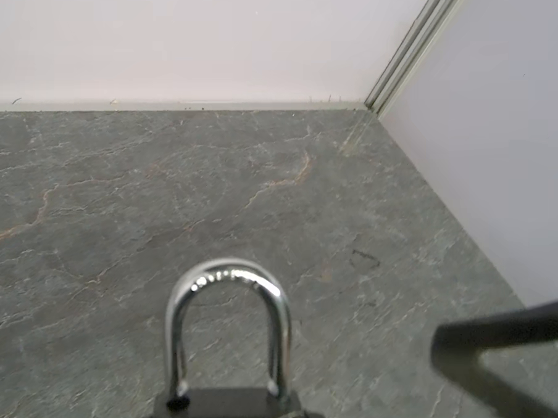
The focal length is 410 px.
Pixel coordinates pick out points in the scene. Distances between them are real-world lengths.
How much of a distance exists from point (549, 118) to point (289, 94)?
0.385 metres

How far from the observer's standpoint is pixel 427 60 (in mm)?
799

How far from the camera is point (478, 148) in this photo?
2.401ft

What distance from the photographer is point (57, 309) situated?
37.3 cm

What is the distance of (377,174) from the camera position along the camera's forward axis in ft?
2.373

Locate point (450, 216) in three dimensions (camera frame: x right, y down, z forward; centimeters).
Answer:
(27.3, 1.2, 73.1)

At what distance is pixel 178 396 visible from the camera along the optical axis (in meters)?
0.088

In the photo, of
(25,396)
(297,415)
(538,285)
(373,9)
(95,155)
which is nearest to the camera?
(297,415)

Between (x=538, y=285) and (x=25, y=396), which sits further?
(x=538, y=285)

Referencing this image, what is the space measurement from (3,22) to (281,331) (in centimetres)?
54.2

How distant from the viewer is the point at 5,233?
395 mm

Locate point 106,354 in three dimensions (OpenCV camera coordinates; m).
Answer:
(-0.162, 0.127, 0.368)

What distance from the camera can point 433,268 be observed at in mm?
633

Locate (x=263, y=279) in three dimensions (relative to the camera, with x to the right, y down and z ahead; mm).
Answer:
(-4, 14, 86)

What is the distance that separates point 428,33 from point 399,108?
0.129 m

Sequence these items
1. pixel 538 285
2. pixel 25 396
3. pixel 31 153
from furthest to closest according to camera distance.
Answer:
pixel 538 285
pixel 31 153
pixel 25 396

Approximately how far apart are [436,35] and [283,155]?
36.2cm

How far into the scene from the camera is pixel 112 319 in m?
0.390

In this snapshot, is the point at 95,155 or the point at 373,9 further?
the point at 373,9

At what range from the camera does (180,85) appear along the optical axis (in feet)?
2.074

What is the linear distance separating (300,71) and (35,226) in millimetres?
508

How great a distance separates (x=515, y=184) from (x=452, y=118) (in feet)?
0.473

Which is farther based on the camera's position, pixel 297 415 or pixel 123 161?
pixel 123 161
